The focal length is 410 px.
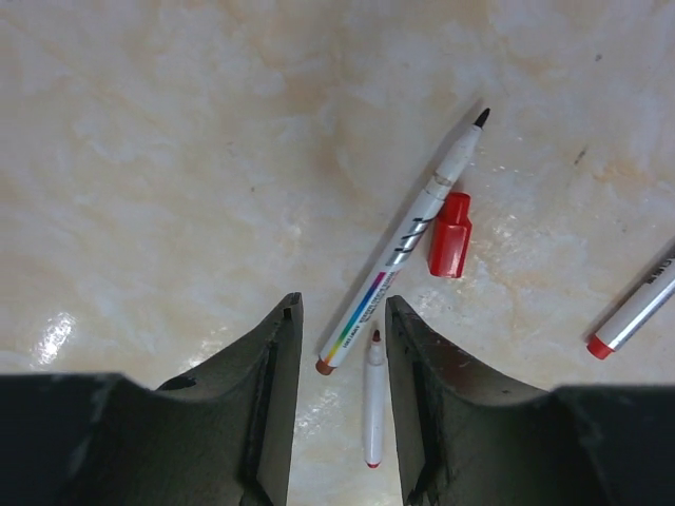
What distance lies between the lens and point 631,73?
0.143 meters

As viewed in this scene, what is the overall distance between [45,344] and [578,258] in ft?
0.867

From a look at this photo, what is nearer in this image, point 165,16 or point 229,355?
point 229,355

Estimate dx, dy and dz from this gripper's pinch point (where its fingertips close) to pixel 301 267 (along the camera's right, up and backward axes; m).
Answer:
(-0.020, 0.013, -0.035)

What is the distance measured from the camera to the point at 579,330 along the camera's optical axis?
18.8 cm

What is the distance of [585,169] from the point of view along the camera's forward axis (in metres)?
0.158

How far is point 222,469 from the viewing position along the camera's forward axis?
6.1cm

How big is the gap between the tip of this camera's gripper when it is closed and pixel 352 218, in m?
0.042

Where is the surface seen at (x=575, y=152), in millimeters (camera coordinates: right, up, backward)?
(88, 39, -156)

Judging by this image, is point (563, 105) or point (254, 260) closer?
point (563, 105)

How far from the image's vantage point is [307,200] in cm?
17.2

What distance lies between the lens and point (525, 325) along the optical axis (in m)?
0.189

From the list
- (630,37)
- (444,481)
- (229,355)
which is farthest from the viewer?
(630,37)

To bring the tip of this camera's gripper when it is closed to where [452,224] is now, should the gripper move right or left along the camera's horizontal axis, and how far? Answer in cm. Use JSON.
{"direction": "right", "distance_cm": 4.2}

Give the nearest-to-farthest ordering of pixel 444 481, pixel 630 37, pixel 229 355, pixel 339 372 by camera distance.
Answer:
1. pixel 444 481
2. pixel 229 355
3. pixel 630 37
4. pixel 339 372

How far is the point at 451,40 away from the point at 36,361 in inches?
10.07

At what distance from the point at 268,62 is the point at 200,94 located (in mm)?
29

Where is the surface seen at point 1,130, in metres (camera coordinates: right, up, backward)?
(-0.141, 0.051, -0.169)

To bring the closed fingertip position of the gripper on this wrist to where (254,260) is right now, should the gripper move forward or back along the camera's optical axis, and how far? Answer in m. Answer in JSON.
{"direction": "forward", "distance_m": 0.036}

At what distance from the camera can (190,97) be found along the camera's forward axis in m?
0.158

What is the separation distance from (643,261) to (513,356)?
0.227ft

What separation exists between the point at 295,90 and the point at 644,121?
129 mm

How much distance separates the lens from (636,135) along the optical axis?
0.497 ft

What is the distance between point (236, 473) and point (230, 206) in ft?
0.417

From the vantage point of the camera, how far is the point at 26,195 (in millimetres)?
180

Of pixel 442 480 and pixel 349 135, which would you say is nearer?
pixel 442 480

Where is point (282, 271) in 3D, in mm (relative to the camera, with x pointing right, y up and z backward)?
(-28, -8, -186)
